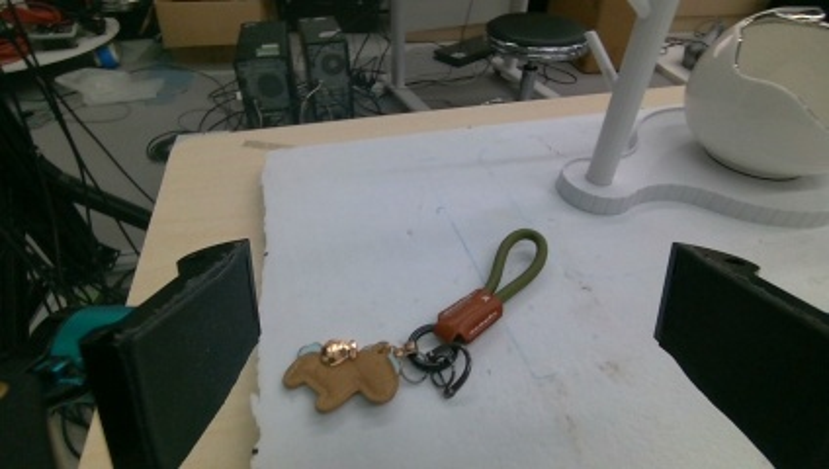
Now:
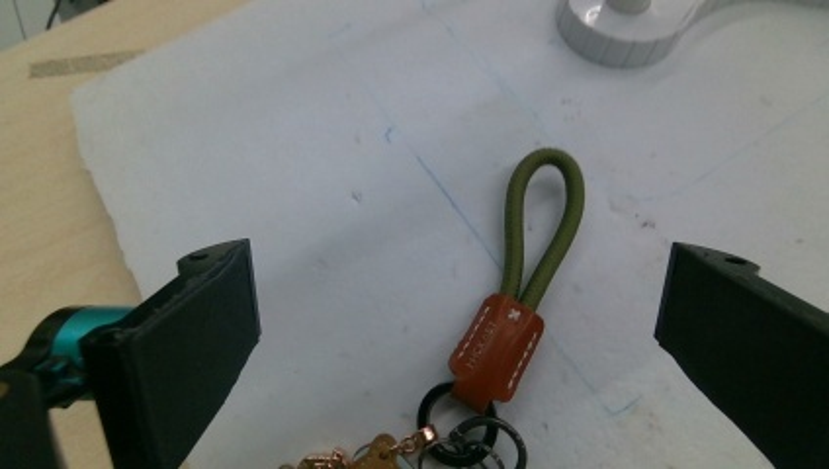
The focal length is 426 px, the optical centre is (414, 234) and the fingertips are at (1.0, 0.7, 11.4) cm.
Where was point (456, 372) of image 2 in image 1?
[440, 320]
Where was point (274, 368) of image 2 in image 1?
[330, 296]
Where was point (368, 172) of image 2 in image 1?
[420, 223]
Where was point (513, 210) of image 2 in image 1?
[501, 252]
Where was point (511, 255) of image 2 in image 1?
[493, 273]
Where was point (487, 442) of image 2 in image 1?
[451, 357]
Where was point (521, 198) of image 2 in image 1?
[507, 248]
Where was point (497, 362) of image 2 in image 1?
[466, 317]
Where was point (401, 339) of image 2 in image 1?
[412, 304]
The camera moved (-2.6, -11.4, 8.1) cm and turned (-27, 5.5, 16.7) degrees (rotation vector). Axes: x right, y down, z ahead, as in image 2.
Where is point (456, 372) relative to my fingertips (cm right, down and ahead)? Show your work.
Match in image 1: (440, 320)
Lens distortion: small
Corrected for the turn = (440, 320) rotated by (27, -5.5, -16.7) degrees = (393, 113)
Parallax in y = 113 - 372 = -259 px
Pixels from centre = 113 - 234 = -121 px
Depth = (focal length * move down - pixels from centre * move ahead) / parallax = (426 * (-11.4) - (-121) * 8.1) / (-259) = (-4856.4 - (-980.1)) / (-259) = -3876.3 / (-259) = 15.0 cm
Right of the camera = (x - centre x) * depth / focal length = (456 - 414) * 15.0 / 426 = 1.5 cm
Down from the camera = (y - centre y) * depth / focal length = (372 - 234) * 15.0 / 426 = 4.9 cm
From the fingertips = (right, down, depth) - fingertips = (1.5, 4.9, 15.0) - (1.0, 0.7, 11.4) = (0.5, 4.2, 3.6) cm
Between the fingers? no
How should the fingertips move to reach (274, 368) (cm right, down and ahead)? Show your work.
Match in image 1: (330, 296)
Lens distortion: small
Corrected for the turn = (330, 296) rotated by (27, -5.5, -16.7) degrees = (275, 122)
Parallax in y = 122 - 368 = -246 px
Pixels from centre = 122 - 234 = -112 px
Depth = (focal length * move down - pixels from centre * move ahead) / parallax = (426 * (-11.4) - (-112) * 8.1) / (-246) = (-4856.4 - (-907.2)) / (-246) = -3949.2 / (-246) = 16.1 cm
Right of the camera = (x - centre x) * depth / focal length = (274 - 414) * 16.1 / 426 = -5.3 cm
Down from the camera = (y - centre y) * depth / focal length = (368 - 234) * 16.1 / 426 = 5.1 cm
From the fingertips = (right, down, depth) - fingertips = (-5.3, 5.1, 16.1) - (1.0, 0.7, 11.4) = (-6.3, 4.4, 4.7) cm
Between the fingers? no
